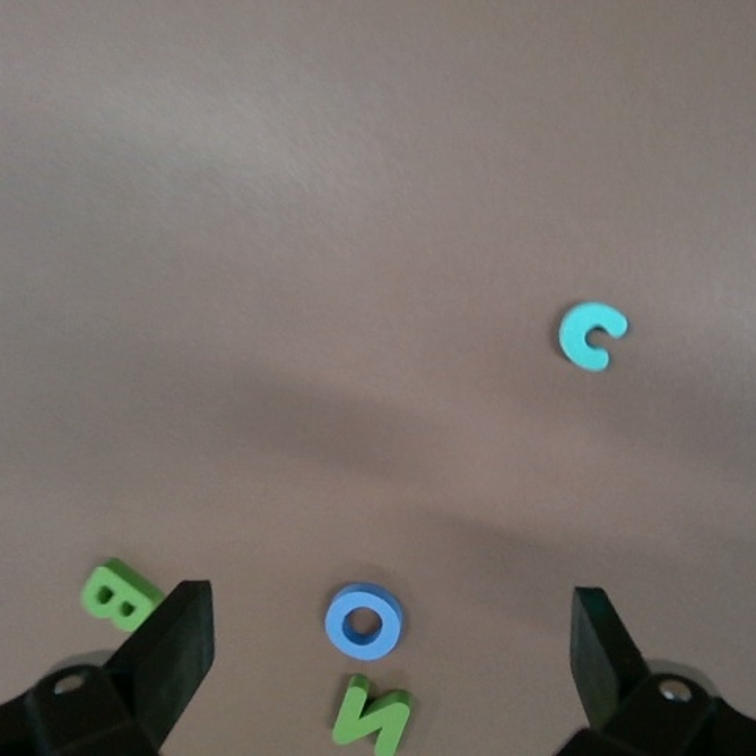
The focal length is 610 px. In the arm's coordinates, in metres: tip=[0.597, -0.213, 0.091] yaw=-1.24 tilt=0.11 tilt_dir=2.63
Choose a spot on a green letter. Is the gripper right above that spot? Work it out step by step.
Green letter: pixel (386, 717)
Spot straight below the gripper: (425, 496)
Gap right in the picture ≈ -0.020 m
Gap up in the picture ≈ -0.101 m
Picture right, in the arm's axes = (cos(yaw), sin(yaw)) = (cos(-1.24), sin(-1.24)) = (0.325, -0.946)
Picture up, in the arm's axes = (-sin(yaw), cos(yaw)) = (0.946, 0.325)
Move = gap right * picture right + gap up * picture up = -0.020 * (0.325, -0.946) + (-0.101) * (0.946, 0.325) = (-0.102, -0.014) m
Target = tip + move = (0.597, -0.213) + (-0.102, -0.014) = (0.495, -0.227) m
Distance to move = sqrt((-0.102)^2 + (-0.014)^2) = 0.103 m
Lined up (within 0.02 m)? 0.103 >= 0.02, so no
